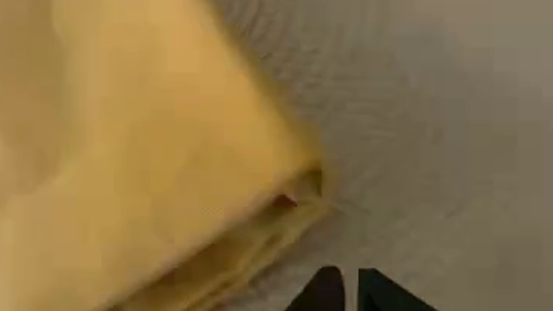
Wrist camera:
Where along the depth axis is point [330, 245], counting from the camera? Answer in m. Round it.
0.14 meters
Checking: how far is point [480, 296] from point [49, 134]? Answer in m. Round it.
0.13 meters
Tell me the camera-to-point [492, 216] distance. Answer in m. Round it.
0.14 meters
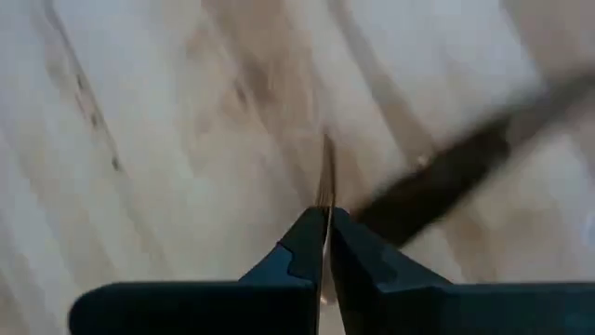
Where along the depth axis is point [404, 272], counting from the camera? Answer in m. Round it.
0.06 meters
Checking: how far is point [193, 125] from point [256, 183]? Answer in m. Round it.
0.04 meters
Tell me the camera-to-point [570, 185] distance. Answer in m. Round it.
0.09 meters
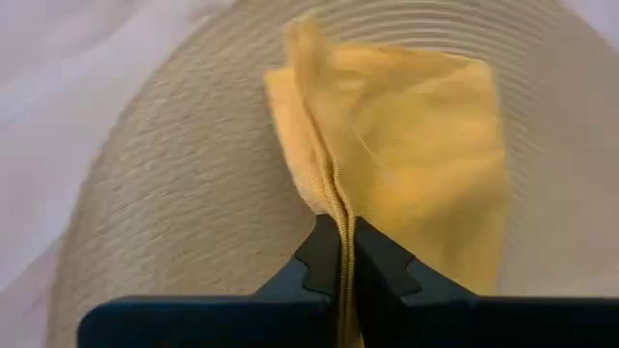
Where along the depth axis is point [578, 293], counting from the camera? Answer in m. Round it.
0.17 meters
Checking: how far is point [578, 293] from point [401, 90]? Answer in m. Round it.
0.16 meters
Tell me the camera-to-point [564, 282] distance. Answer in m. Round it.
0.17 meters
